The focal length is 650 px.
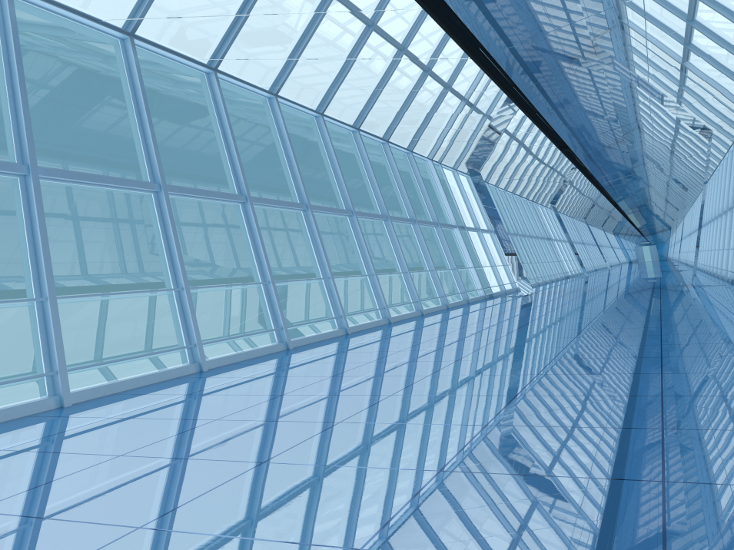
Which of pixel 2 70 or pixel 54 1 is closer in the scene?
pixel 54 1

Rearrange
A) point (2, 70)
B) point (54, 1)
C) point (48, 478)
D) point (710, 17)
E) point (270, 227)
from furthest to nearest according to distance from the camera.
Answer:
point (2, 70), point (270, 227), point (710, 17), point (54, 1), point (48, 478)

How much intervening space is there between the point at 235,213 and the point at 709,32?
34271mm

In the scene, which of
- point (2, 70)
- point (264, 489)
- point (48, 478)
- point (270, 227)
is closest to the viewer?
point (264, 489)

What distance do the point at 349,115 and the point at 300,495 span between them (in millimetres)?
11450

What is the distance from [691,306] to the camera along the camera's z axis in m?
12.4

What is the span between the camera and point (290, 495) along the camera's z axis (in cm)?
341

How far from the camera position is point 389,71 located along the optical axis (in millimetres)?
9319

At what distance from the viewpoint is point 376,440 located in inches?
170

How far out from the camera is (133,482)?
383cm

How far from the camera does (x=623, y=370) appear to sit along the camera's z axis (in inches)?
242

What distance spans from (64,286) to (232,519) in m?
49.7

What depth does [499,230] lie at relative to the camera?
72.5ft

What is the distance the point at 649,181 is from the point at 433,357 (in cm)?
2315

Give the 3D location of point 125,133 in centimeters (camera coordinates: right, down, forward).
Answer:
(-1777, -1007, 4694)

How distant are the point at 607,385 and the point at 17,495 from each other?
158 inches

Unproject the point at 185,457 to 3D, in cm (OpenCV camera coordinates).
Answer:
(-106, 101, 426)

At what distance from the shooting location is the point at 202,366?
26.9ft

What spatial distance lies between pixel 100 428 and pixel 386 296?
28465 millimetres

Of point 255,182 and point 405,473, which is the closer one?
point 405,473

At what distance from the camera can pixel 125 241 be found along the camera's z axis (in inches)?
1821

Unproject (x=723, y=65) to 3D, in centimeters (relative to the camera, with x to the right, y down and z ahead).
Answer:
(664, -376, 1155)

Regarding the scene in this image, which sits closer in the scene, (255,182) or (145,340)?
(255,182)
